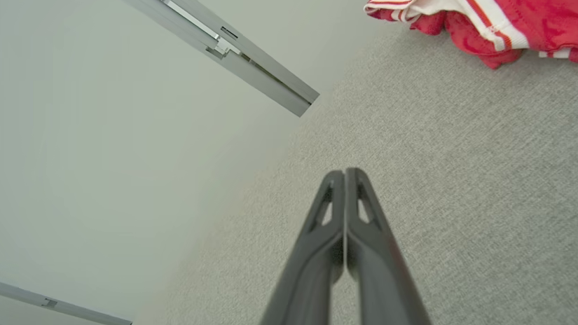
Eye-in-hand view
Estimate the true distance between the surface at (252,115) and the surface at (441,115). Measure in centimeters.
61.9 cm

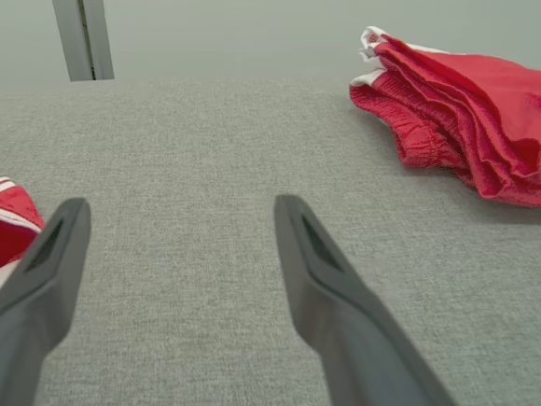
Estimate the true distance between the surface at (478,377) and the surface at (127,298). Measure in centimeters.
15.1 cm

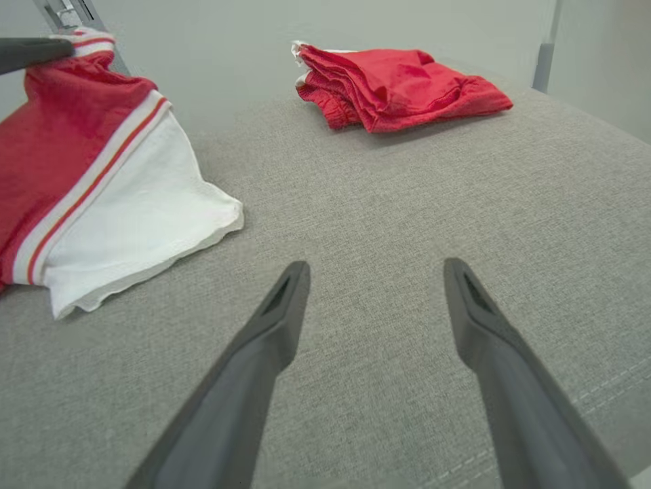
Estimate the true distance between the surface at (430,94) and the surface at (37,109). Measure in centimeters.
29.9 cm

